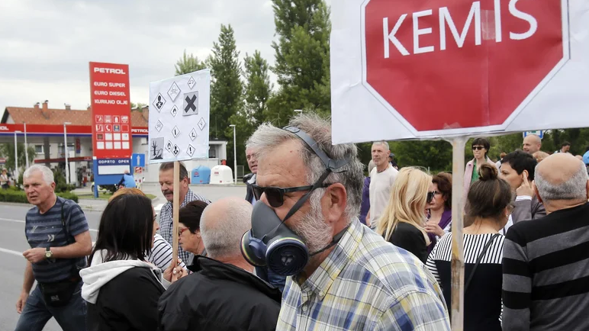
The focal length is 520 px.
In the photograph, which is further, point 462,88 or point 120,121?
point 120,121

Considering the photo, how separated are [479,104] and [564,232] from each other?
1303 mm

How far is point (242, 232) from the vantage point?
282cm

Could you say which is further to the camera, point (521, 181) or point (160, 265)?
point (521, 181)

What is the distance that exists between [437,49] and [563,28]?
357mm

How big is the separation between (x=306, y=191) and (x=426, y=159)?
29.6 meters

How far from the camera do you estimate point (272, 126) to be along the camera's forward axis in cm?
181

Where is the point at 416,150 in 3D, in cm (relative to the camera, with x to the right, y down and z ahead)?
(712, -87, 2997)

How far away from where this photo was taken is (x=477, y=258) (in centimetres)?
279

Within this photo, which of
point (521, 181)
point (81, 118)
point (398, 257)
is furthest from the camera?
point (81, 118)

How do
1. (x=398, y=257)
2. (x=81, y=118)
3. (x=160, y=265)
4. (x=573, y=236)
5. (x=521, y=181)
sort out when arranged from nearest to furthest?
(x=398, y=257), (x=573, y=236), (x=160, y=265), (x=521, y=181), (x=81, y=118)

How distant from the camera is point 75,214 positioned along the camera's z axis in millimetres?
4686

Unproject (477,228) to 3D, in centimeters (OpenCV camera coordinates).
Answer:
(106, 37, 299)

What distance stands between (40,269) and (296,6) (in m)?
47.8

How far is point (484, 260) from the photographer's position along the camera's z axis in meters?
2.78

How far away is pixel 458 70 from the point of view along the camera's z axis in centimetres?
160

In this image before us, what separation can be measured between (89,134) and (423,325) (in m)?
49.2

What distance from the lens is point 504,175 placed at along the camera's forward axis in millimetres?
5140

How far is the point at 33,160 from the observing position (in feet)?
177

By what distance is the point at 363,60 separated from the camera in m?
1.76

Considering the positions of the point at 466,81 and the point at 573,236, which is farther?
the point at 573,236

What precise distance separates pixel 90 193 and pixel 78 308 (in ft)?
112

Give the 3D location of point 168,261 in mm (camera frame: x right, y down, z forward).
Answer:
(-1005, 768, 4119)
